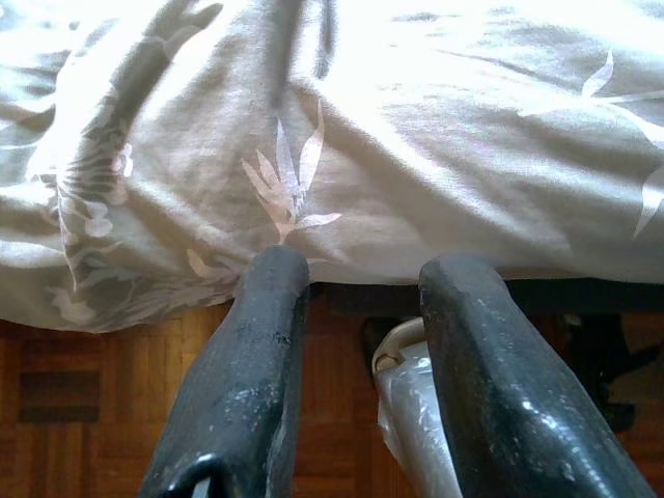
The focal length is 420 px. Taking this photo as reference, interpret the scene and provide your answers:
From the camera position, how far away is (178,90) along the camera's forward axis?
191mm

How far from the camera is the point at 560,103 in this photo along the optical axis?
0.611ft

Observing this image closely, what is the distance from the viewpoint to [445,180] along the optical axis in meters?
0.195

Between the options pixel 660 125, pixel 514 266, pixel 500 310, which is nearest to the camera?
pixel 500 310

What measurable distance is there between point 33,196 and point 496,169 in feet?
0.740

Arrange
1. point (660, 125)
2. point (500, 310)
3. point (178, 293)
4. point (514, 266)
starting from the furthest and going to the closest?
point (178, 293)
point (514, 266)
point (660, 125)
point (500, 310)

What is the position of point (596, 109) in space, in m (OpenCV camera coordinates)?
(0.118, -0.063, 0.185)

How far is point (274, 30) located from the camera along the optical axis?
190 millimetres

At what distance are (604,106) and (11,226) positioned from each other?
11.51 inches

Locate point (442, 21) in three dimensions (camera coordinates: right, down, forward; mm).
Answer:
(51, -106, 193)

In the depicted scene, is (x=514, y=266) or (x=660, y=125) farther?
(x=514, y=266)

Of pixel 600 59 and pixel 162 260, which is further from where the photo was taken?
pixel 162 260

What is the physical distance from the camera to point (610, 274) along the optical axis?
0.751 feet

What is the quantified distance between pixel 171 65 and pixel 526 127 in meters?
0.165

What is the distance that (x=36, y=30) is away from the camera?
20.5 cm

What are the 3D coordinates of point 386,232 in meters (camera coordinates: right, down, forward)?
(0.027, -0.008, 0.210)

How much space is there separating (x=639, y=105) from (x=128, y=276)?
0.869ft

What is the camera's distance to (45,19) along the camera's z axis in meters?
0.206

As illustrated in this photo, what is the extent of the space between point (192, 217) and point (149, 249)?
1.24 inches

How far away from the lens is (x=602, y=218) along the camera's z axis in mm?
199

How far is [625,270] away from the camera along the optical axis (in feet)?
0.737

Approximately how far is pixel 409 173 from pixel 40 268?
0.200 meters
